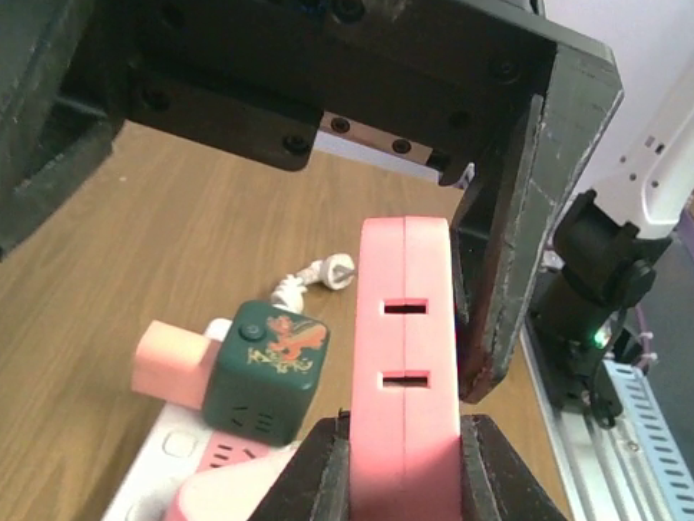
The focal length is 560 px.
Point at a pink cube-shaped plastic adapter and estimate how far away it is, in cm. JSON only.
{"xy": [403, 517], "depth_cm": 7.8}
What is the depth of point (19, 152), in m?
0.10
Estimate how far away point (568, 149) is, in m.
0.12
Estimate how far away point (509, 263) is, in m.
0.11
